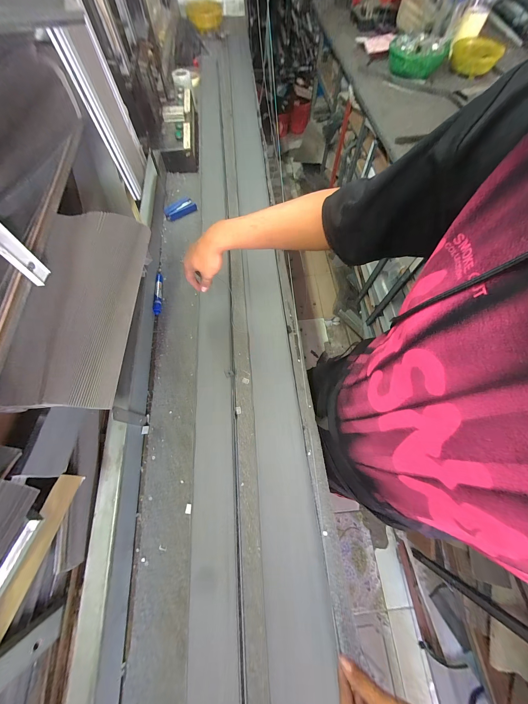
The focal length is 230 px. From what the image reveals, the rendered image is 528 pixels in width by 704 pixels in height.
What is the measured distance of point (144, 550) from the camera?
450 mm

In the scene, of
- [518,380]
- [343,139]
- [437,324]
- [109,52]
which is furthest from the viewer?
[343,139]

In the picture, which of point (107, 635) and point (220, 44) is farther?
point (220, 44)

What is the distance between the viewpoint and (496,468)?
176mm

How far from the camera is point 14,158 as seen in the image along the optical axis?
0.377 metres

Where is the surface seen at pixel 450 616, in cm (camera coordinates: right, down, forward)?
(73.9, 104.7, 91.7)

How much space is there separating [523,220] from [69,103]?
0.826 meters

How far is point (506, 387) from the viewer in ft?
0.542

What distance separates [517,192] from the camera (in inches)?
6.23

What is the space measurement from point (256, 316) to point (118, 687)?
0.717 metres

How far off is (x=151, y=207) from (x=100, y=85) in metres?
0.271

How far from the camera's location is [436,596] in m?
0.952

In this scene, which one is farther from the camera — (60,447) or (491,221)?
(60,447)

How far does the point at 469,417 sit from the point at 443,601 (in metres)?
1.327

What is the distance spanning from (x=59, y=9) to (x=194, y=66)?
142.0 centimetres

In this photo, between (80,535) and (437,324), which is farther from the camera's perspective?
(80,535)

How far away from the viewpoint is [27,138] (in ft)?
1.318

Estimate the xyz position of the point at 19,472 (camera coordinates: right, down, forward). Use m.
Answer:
(-0.360, 0.177, 0.342)

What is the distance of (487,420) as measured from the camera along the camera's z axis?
0.178 meters

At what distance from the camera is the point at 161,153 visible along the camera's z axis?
0.851 metres

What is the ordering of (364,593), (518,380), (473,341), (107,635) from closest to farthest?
1. (518,380)
2. (473,341)
3. (107,635)
4. (364,593)

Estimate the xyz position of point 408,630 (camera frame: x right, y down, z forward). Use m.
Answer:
(0.664, 1.281, 1.062)

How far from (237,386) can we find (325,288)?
1.308 meters
